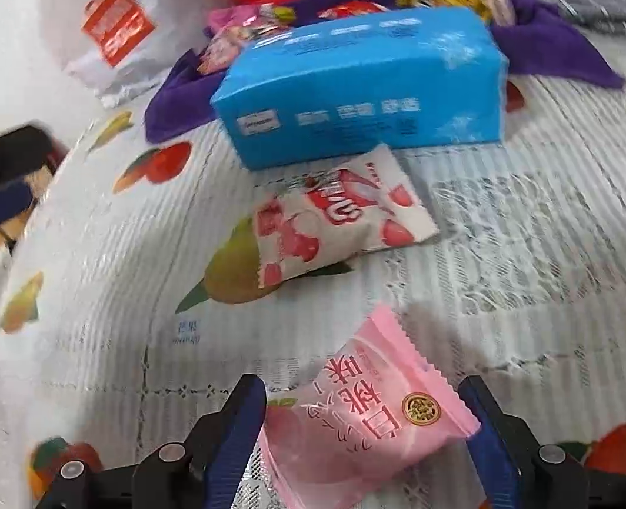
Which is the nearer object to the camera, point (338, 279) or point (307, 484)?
point (307, 484)

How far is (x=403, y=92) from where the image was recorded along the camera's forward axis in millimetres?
165

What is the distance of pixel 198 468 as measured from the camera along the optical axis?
2.68 inches

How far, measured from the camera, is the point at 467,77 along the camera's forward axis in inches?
5.89

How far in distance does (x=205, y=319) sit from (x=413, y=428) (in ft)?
0.351

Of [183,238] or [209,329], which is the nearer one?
[209,329]

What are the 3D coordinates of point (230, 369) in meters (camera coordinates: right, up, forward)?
(-0.035, -0.047, 0.144)

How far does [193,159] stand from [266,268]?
0.488 ft

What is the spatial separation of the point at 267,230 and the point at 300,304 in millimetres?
38

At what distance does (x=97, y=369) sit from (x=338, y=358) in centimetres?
14.5

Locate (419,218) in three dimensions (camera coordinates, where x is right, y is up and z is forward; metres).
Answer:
(0.044, 0.016, 0.147)

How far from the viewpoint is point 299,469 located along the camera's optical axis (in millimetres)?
99

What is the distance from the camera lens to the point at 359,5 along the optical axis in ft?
1.058

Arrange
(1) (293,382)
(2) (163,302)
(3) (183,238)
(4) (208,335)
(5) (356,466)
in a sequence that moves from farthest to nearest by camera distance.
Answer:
(3) (183,238)
(2) (163,302)
(4) (208,335)
(1) (293,382)
(5) (356,466)

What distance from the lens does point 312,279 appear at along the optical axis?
0.511ft

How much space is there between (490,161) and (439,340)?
0.104 m

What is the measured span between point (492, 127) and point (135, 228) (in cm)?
23.4

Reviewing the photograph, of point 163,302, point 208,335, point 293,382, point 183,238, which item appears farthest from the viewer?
point 183,238

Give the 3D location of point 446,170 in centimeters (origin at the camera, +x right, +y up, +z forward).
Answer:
(6.7, 4.4, 17.4)

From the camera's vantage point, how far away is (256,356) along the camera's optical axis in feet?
0.471

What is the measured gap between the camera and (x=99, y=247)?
23.9 cm

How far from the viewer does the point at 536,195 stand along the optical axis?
0.149 m

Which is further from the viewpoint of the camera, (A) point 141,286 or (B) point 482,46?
(A) point 141,286
